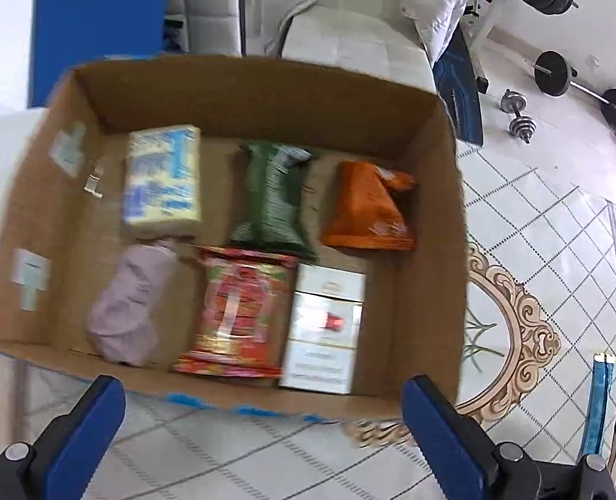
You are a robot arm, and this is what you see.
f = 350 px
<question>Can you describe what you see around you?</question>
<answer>I'm looking down into an open cardboard box with several small packets, a white carton and a crumpled pale purple item inside. The box rests on a surface with a diamond-patterned covering and ornate brown decoration. Dumbbells and a barbell are on the floor in the background.</answer>
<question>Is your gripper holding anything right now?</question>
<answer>No, my gripper's jaws are open and there is nothing between them except the view of the box beyond.</answer>
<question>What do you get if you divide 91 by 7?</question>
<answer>91 divided by 7 is 13.</answer>
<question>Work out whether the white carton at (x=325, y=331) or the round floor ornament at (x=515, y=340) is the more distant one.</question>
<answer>The round floor ornament.</answer>
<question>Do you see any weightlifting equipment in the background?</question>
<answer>Yes, there is weightlifting equipment at the upper right.</answer>
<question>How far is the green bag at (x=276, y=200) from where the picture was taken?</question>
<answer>Approximately 0.278 metres.</answer>
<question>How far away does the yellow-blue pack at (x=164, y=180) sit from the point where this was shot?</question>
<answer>Approximately 0.266 metres.</answer>
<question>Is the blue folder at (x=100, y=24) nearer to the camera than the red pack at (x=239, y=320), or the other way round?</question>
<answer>The red pack.</answer>
